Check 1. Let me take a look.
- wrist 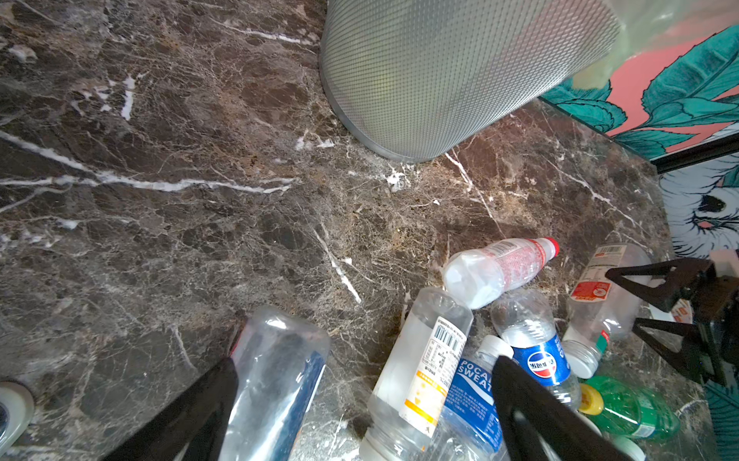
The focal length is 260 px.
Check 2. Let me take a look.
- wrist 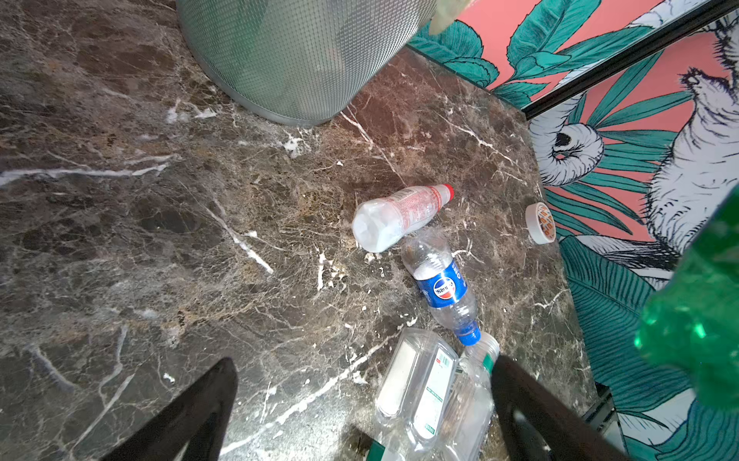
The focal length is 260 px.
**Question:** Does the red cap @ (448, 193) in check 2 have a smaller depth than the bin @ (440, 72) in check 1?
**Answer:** no

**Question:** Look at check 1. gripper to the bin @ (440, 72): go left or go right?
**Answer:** right

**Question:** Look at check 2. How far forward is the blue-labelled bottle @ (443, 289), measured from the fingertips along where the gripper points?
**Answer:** 0.194 metres

